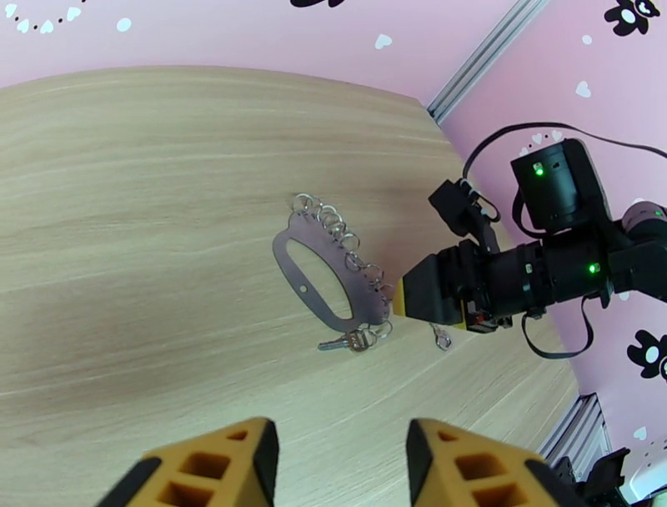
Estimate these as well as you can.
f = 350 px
[request] Pick the nearer of point <399, 99> and point <533, 435>.
[reply] Point <533, 435>.
[request] Estimate the camera's range to point <212, 74>. Use cm.
[reply] Approx. 44.0 centimetres.
[request] State how much farther from the camera point <249, 224> is than point <453, 444>. Use cm.
[reply] Approx. 27.0 centimetres.
[request] Estimate the real-world distance between point <575, 453> and point <533, 435>. Use cm.
[reply] Approx. 15.4 centimetres.
[request] Which object lies further away from the lens, point <575, 453> or point <253, 222>?
[reply] Point <575, 453>.
